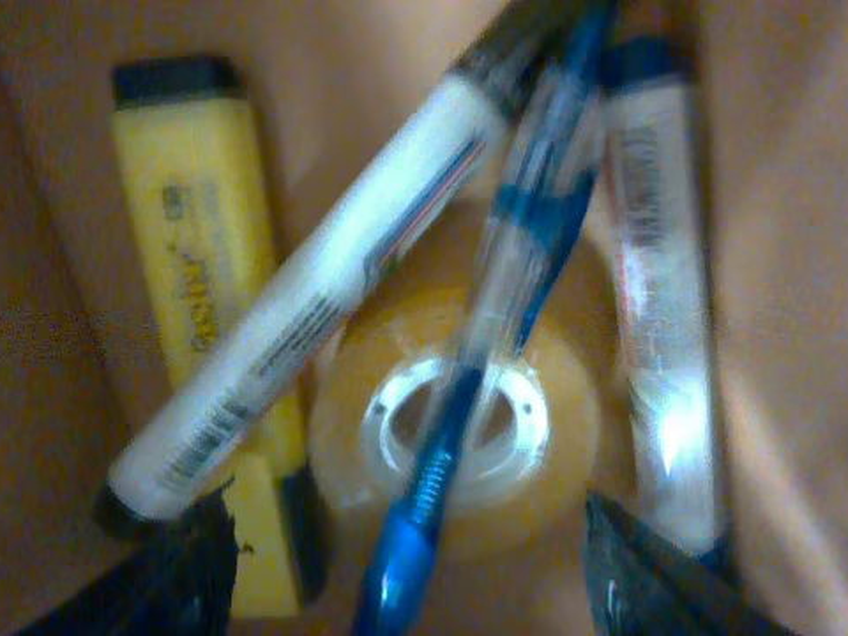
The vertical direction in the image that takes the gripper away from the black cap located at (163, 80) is down.
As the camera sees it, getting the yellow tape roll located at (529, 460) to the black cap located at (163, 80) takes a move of 6.8 cm left, 7.1 cm up and 1.0 cm back.
